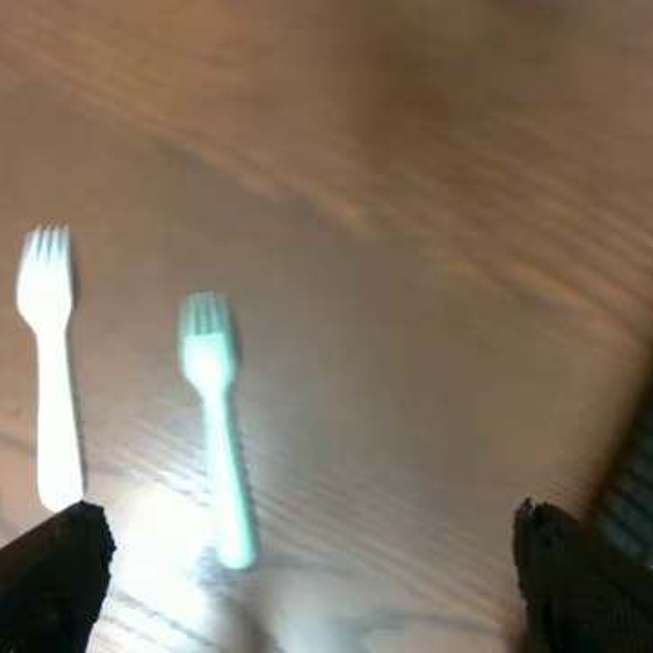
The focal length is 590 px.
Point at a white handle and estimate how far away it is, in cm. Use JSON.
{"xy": [236, 546], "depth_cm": 34.2}
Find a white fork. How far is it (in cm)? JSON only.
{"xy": [207, 338], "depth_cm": 32.6}
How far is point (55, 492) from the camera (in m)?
0.340
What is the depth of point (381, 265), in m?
0.331
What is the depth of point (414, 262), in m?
0.330
